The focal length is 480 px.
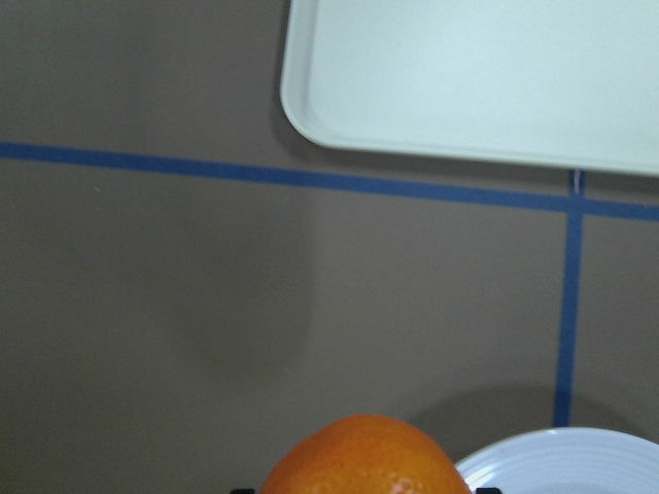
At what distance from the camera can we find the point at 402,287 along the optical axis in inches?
10.62

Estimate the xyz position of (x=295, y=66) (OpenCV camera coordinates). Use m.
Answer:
(-0.020, -0.107, 0.280)

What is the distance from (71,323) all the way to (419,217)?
0.673 ft

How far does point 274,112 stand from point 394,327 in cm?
14.2

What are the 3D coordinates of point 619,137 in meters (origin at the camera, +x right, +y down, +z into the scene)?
(0.169, -0.065, 0.278)

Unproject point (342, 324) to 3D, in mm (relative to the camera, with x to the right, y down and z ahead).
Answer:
(7, 42, 267)

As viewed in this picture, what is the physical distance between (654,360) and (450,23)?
0.745 ft

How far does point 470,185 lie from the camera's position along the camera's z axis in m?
0.277

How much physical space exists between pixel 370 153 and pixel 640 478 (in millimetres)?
214

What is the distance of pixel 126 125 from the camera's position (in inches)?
10.93

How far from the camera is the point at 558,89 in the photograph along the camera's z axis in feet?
0.924

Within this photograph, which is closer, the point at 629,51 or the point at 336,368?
the point at 336,368

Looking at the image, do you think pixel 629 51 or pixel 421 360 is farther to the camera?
pixel 629 51

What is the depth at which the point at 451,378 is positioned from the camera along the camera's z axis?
0.265 meters

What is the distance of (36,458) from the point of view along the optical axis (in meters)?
0.260

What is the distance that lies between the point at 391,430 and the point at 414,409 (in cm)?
11.5

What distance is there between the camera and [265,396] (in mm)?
262

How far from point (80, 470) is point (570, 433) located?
256mm

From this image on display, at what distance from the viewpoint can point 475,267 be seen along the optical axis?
0.271 metres

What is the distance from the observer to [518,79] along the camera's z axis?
0.926 ft
